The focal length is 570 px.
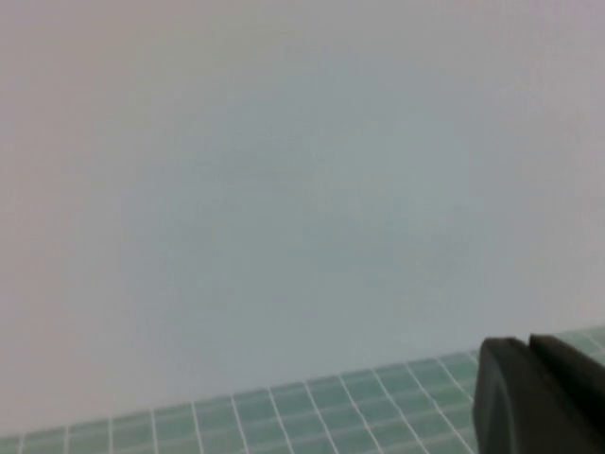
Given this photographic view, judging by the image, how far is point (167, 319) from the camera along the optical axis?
666 mm

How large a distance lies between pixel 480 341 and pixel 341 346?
0.691 feet

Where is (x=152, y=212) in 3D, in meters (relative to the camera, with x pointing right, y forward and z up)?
(-0.157, 0.615, 0.024)

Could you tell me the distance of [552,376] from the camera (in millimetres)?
94

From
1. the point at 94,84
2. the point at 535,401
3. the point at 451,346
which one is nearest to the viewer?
the point at 535,401

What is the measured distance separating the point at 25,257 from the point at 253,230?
0.787 feet

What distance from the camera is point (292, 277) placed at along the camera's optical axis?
2.245ft

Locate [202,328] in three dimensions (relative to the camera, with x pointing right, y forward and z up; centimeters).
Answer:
(-11.5, 68.2, -11.3)

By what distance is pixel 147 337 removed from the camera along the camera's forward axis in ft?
2.193

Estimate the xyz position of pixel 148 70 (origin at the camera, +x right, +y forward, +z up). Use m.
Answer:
(-0.147, 0.563, 0.161)

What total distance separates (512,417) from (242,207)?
0.563 metres

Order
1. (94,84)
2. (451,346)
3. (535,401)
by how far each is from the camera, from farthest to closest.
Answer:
(451,346) > (94,84) > (535,401)

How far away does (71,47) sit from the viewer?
0.541 m

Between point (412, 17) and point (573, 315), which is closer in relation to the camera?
point (412, 17)

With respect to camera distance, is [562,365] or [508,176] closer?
[562,365]

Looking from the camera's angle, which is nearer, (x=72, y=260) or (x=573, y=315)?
(x=72, y=260)

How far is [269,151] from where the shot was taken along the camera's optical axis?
618 mm

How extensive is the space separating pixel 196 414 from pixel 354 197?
341mm

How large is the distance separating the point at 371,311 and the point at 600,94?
0.391m

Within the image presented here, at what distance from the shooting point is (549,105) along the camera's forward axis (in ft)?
2.289

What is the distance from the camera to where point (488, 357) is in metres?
0.106

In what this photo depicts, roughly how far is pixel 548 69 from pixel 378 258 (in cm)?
30.0

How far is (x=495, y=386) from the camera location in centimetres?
9.7
